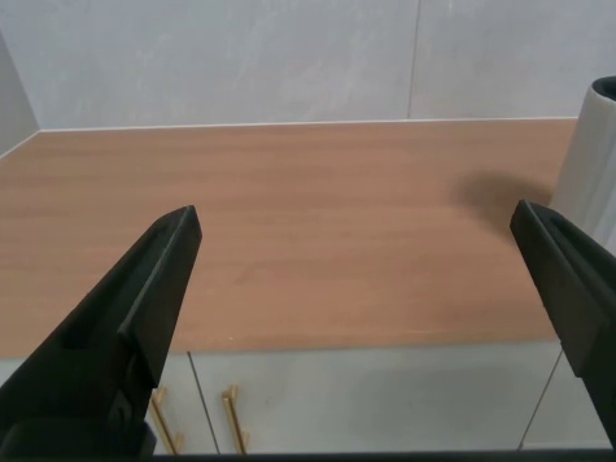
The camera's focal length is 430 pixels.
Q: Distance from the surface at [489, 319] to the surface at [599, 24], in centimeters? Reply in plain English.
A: About 73.1 cm.
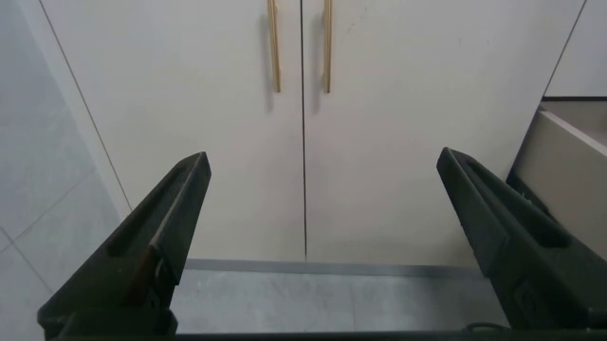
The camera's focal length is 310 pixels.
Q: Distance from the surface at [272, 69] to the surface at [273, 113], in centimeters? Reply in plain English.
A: About 8.5 cm.
